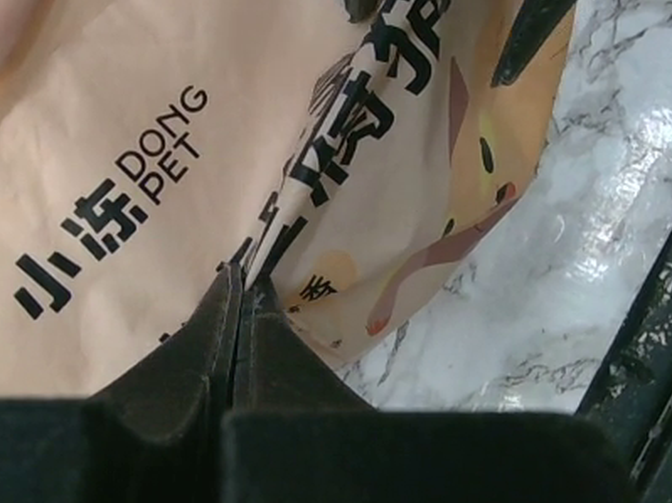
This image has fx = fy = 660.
<question>how far away is the spot at (157,41) from the camera in this shot
I need it in millimetres.</question>
<answer>157</answer>
<question>Please verify whether the lens is less than 50mm from the spot at (499,414). (yes/no)</question>
<answer>Yes.</answer>
<question>Tell me the distance from the viewpoint to the spot at (160,375). I need it in millimetres.</question>
<answer>88</answer>
<question>Between the spot at (202,414) and the spot at (31,12), how much farther out is the latter (millimetres)?</question>
<answer>63</answer>
<question>Give the depth of the spot at (330,232) relative to the camera. I need it in millimetres.</question>
<answer>148</answer>
<question>what is distance of the spot at (575,382) to the camera
I need it in millimetres.</question>
<answer>294</answer>
<question>In three-dimensional space, how far apart are the spot at (202,414) and the spot at (31,12) (millimetres)?</question>
<answer>109</answer>
